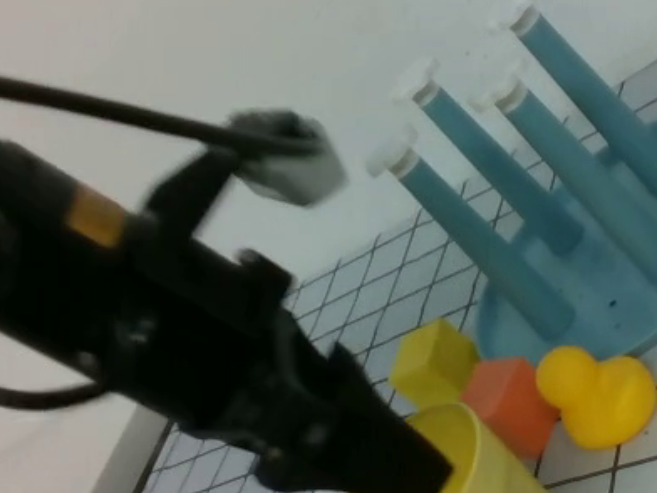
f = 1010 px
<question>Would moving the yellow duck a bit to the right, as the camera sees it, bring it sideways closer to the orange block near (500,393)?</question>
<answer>no</answer>
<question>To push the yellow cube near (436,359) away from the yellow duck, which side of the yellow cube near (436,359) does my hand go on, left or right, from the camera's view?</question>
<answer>right</answer>
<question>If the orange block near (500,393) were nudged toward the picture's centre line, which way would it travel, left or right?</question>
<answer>left</answer>
